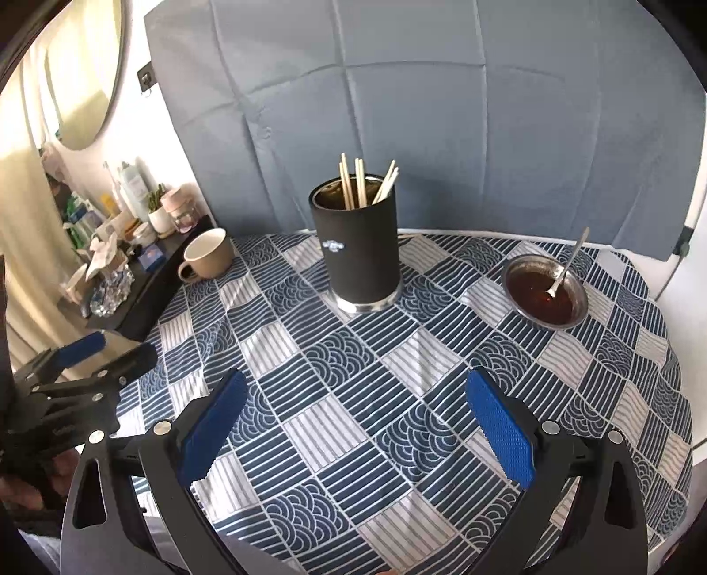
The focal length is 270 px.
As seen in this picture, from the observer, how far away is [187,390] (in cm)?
33.3

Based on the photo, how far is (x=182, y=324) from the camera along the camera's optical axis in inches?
16.87

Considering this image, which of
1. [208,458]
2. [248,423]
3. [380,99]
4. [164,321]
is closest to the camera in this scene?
[208,458]

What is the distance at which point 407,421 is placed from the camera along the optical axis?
0.275 meters

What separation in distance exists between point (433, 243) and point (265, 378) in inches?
14.05

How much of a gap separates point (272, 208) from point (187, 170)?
0.768ft

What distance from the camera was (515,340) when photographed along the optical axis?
12.39 inches

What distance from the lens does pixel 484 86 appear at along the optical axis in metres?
0.268

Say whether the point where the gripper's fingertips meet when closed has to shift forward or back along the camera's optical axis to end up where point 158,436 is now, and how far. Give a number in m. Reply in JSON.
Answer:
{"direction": "back", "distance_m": 0.070}

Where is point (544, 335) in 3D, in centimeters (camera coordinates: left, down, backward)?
(-27.3, 5.8, -31.2)

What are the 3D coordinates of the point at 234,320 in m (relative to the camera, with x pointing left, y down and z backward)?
(0.193, 0.043, -0.417)

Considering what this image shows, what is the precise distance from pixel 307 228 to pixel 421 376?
0.379 meters

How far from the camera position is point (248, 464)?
0.845 ft

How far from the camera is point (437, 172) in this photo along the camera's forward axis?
0.400 m

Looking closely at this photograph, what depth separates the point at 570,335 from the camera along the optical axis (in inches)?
11.67

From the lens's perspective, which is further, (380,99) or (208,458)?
(380,99)

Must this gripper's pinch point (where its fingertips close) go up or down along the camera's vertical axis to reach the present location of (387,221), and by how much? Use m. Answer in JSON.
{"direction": "up", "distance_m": 0.122}

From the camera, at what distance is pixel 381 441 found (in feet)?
0.865

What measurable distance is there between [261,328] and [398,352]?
20.6cm

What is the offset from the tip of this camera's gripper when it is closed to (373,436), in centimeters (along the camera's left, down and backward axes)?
(-2.2, 12.0, -14.0)

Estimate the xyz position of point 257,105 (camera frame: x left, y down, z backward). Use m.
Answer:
(0.161, -0.320, -0.360)

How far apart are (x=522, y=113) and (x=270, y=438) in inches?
22.17

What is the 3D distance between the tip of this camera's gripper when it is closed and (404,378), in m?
0.204

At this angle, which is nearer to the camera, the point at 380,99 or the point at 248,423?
the point at 248,423

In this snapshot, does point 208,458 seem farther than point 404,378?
No

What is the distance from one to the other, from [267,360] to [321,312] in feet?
0.353

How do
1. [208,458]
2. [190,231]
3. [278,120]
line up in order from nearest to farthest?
[208,458] < [278,120] < [190,231]
